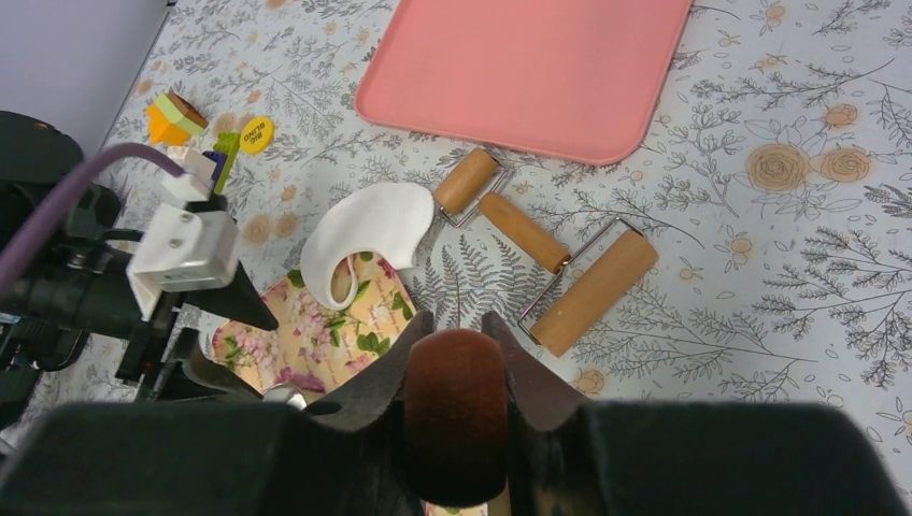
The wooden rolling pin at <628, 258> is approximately 3.0 centimetres in width.
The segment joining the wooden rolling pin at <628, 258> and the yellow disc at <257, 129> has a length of 46.5 centimetres.
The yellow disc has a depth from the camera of 56.6 centimetres.
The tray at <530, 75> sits 43.9 centimetres from the camera.
